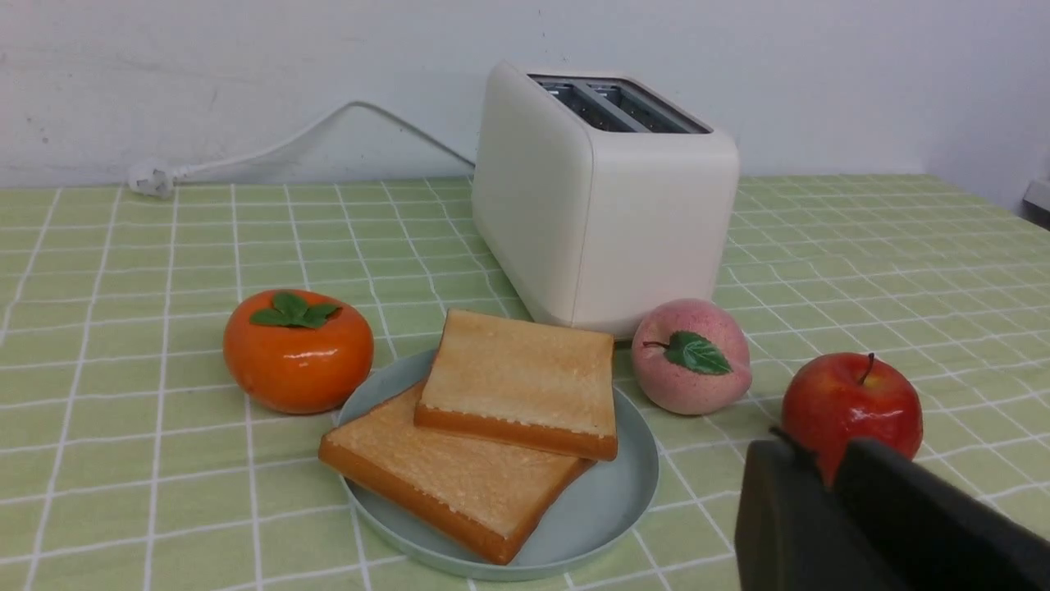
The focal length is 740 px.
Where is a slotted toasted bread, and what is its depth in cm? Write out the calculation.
Location: (519, 382)
Edge pixels: (432, 367), (612, 399)
Span in pixels = √((612 − 432)² + (399 − 367)²) = 183 px
Actual span ≈ 10.7 cm
Distance = focal length × actual span ÷ span in pixels = 740 × 10.7 ÷ 183 = 43.3 cm
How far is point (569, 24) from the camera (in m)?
0.78
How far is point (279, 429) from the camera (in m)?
0.42
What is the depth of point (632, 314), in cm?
51.4
